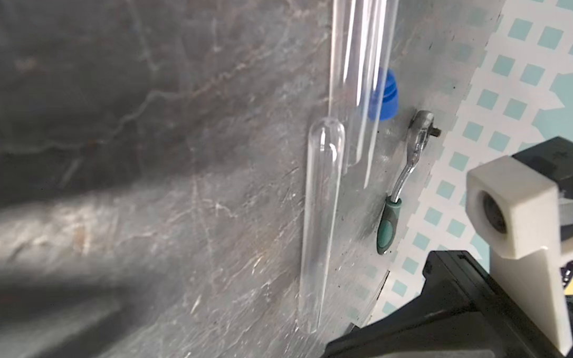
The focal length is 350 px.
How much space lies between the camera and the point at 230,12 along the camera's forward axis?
7.5 centimetres

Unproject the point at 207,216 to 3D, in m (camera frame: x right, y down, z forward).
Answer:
(-0.021, 0.010, 0.096)

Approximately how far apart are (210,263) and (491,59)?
709 millimetres

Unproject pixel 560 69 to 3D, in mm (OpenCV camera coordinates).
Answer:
(474, -176, 594)

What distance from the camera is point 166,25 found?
0.208ft

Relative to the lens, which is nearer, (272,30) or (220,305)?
(272,30)

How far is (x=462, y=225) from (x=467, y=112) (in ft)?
0.70

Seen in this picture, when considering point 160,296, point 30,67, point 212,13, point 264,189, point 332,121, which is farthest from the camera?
point 332,121

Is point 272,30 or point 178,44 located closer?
point 178,44

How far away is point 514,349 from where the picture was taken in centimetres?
17.1

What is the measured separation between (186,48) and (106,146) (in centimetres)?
2.3

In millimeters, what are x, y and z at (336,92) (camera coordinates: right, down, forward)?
(19, -31, 135)

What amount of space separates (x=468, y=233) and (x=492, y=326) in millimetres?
588

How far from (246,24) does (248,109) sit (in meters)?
0.02

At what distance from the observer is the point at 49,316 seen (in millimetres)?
66

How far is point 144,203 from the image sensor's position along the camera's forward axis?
0.247ft

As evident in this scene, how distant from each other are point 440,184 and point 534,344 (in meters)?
0.59

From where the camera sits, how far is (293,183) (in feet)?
0.45

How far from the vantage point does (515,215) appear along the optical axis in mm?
140

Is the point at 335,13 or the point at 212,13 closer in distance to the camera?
the point at 212,13

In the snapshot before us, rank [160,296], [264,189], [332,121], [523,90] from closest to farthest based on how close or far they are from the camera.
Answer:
[160,296] → [264,189] → [332,121] → [523,90]

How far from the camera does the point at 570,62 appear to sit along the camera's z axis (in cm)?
58.7

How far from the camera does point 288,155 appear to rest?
0.12m
